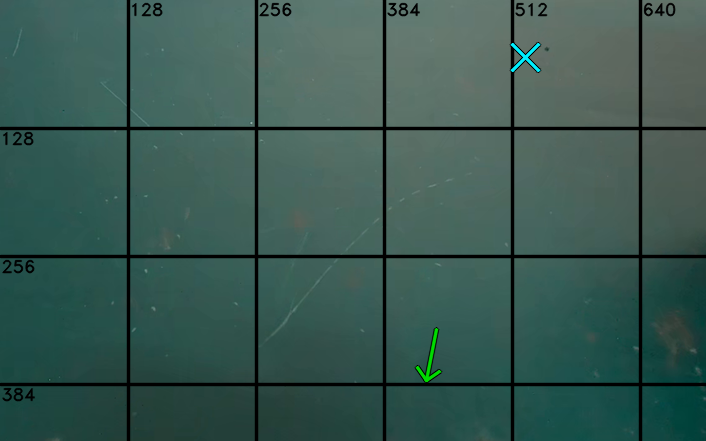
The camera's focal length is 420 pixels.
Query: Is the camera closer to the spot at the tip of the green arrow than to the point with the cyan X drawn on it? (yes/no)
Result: Yes.
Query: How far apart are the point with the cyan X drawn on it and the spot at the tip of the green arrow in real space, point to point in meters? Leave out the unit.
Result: 0.228
